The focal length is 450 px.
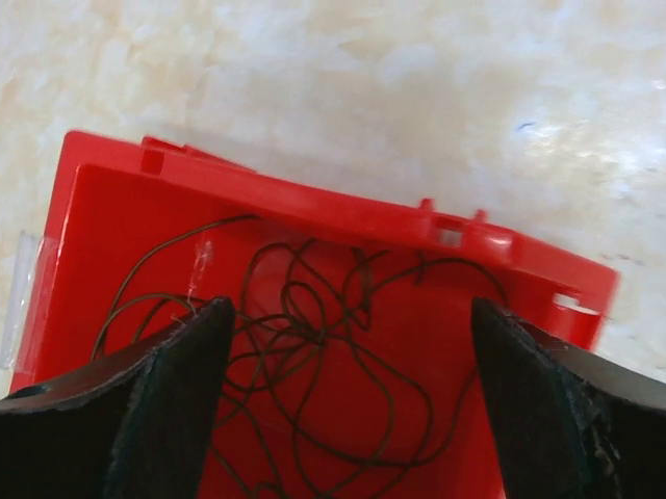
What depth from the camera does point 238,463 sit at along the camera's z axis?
8.38 inches

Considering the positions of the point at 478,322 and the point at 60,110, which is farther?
the point at 60,110

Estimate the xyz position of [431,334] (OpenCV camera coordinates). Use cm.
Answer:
(4.2, 3.6, 18.8)

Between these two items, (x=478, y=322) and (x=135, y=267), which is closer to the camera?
(x=478, y=322)

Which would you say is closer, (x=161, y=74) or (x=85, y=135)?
(x=85, y=135)

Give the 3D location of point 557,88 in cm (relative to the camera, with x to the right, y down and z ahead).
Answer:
(9.0, -6.4, 17.5)

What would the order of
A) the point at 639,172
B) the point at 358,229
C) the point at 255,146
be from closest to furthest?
the point at 358,229
the point at 639,172
the point at 255,146

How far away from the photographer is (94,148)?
0.14 meters

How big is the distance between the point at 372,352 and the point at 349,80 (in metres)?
0.12

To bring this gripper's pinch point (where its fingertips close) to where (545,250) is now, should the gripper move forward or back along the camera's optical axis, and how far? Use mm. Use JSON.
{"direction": "back", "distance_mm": 31}

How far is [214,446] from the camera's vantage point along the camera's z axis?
216mm

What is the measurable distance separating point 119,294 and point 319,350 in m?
0.09

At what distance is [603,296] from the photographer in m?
0.14

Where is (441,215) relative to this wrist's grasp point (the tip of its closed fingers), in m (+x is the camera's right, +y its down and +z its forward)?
(0.022, -0.028, -0.035)

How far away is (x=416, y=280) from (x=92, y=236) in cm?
12.3

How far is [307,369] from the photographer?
8.00 inches

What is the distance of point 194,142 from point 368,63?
0.09 meters

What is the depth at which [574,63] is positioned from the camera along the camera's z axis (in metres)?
0.17

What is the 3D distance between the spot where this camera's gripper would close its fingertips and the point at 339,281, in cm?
5.0

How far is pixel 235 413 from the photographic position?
21.3 centimetres

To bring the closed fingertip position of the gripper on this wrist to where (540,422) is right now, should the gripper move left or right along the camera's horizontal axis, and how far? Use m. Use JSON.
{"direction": "right", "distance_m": 0.037}

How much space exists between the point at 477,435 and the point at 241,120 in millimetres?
173

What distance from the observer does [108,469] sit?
7.4 cm

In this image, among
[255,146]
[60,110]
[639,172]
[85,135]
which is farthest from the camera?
[60,110]

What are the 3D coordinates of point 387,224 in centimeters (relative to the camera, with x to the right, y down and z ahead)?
(1.4, -0.7, 11.7)

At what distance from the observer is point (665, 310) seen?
0.17m

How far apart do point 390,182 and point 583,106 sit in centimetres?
8.2
